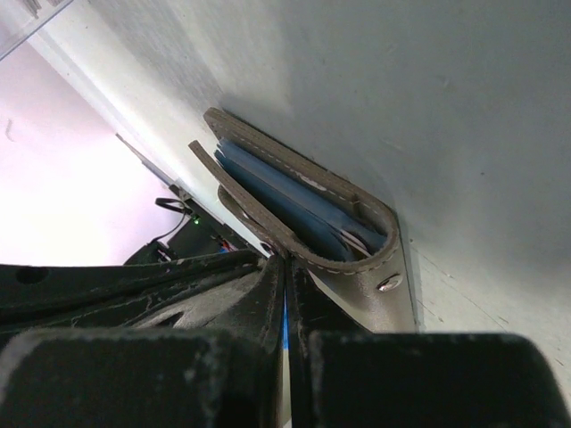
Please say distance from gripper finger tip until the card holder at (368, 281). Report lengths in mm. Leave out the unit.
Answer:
63
